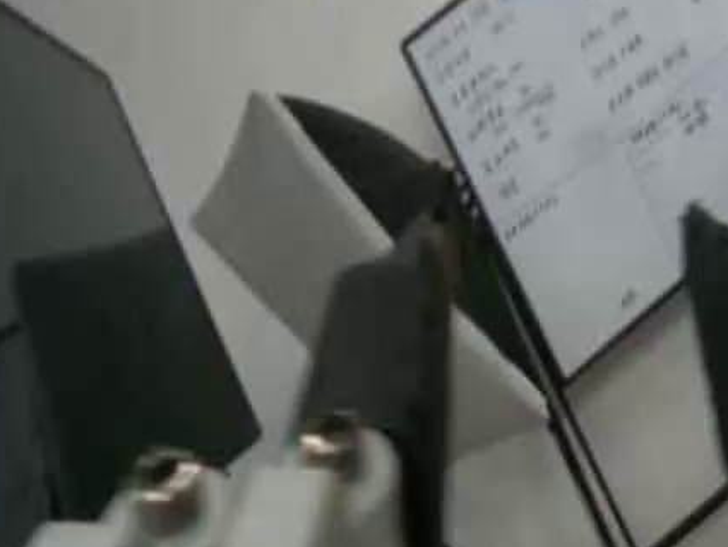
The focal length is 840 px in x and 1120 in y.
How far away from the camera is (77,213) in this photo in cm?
109.3

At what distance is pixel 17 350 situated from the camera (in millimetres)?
833

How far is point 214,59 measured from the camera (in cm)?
292.1

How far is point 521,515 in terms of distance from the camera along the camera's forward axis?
301.8 centimetres

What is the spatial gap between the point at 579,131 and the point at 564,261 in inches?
13.45

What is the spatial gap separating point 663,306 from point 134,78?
1943 mm

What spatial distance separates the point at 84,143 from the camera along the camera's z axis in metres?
1.207

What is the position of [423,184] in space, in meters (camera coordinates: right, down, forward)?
(0.125, -0.133, 1.653)

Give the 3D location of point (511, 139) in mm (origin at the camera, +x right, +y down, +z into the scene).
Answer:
(509, -343, 2797)

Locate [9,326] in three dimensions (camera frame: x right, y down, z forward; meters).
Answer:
(-0.324, 0.037, 0.838)

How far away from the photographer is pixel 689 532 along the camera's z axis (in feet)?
9.512

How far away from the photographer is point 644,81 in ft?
9.116

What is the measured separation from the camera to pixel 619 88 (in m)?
2.781

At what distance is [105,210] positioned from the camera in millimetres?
1192
